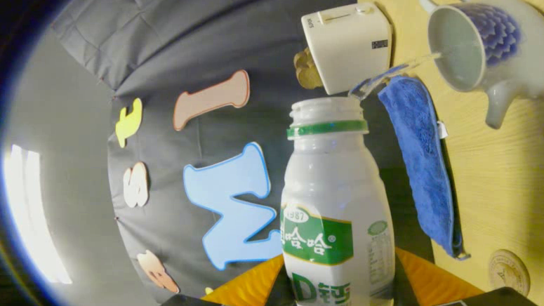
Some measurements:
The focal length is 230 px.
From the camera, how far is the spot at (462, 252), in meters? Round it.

0.25 meters.

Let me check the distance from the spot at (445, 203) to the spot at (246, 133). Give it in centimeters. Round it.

53 centimeters.

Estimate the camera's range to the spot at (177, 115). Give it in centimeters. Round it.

77 centimeters.

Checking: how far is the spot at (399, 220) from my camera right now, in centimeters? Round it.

45 centimeters.

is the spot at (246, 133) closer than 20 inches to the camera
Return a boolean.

False

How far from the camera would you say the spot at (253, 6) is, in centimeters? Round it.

70 centimeters.

